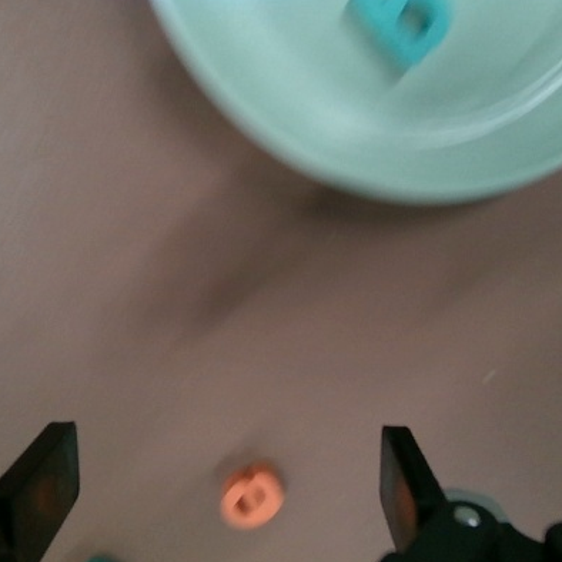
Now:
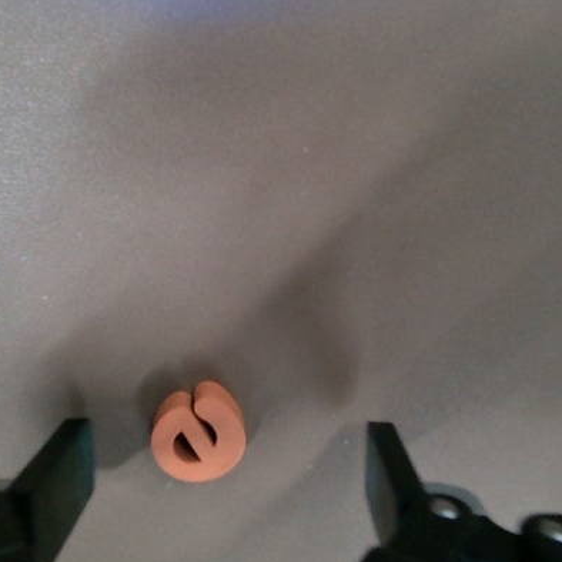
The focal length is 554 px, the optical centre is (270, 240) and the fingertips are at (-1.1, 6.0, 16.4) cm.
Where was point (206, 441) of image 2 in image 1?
[255, 502]
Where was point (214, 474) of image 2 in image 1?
[258, 523]
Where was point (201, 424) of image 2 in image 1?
[253, 491]
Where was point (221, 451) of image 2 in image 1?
[265, 508]
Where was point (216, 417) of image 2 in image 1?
[263, 485]
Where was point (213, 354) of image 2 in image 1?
[264, 445]
